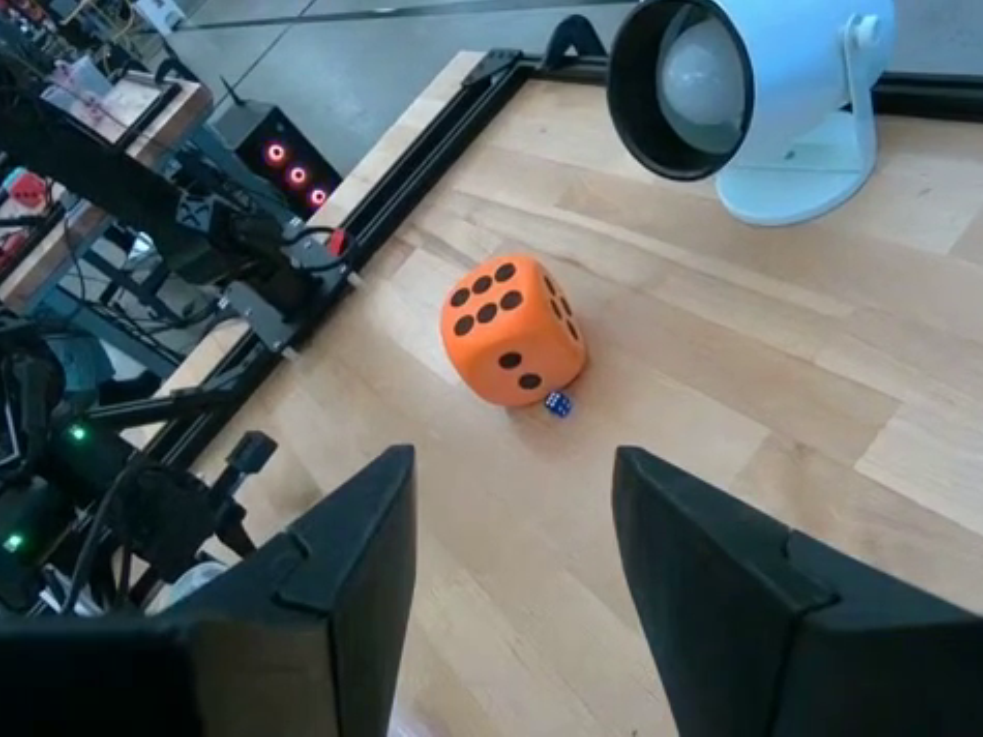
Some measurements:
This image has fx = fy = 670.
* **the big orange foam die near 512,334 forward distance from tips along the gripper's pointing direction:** 33 centimeters
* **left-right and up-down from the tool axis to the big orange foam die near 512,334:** right by 2 centimeters / down by 9 centimeters
